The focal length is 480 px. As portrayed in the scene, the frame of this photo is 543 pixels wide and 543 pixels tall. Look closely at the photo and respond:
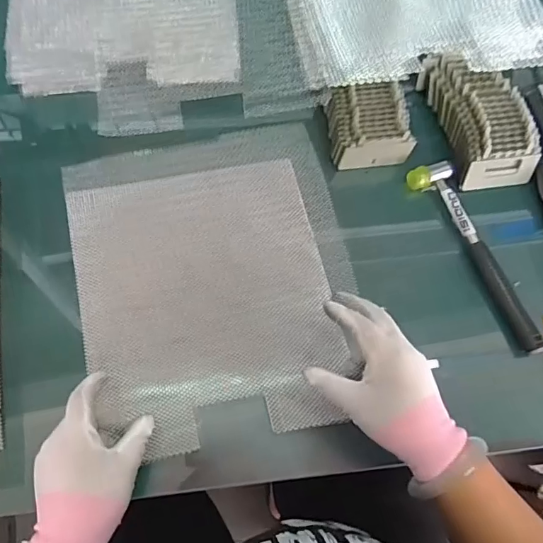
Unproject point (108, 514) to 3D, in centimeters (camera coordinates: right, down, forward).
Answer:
(-13.3, 19.7, 36.2)

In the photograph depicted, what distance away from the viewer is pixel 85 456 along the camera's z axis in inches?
14.25

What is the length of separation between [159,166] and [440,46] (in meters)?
0.398

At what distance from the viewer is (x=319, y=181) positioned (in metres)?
0.533

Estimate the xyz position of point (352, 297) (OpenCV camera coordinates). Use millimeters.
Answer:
(75, 27, 485)

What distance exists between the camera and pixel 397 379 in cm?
42.1

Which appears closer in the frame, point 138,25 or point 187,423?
point 187,423

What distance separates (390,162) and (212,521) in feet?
1.811

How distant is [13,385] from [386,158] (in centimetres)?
76.6

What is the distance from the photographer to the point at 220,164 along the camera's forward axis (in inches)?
21.12

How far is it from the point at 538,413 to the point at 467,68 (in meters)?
0.738

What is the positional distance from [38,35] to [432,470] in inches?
24.72

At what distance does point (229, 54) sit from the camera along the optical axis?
0.600 m

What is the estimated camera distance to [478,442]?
0.427 meters

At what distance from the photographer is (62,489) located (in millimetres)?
350

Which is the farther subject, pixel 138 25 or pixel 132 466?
pixel 138 25

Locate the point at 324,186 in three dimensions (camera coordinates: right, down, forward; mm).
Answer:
(52, -90, 529)

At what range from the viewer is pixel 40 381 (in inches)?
35.07

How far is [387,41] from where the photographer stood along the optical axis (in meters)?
0.628

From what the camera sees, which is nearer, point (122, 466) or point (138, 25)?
point (122, 466)

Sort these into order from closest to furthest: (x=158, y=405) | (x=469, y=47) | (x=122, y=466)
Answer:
(x=122, y=466)
(x=158, y=405)
(x=469, y=47)

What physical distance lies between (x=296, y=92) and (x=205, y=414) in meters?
0.479

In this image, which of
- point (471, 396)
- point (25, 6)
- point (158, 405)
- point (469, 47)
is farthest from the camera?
point (471, 396)
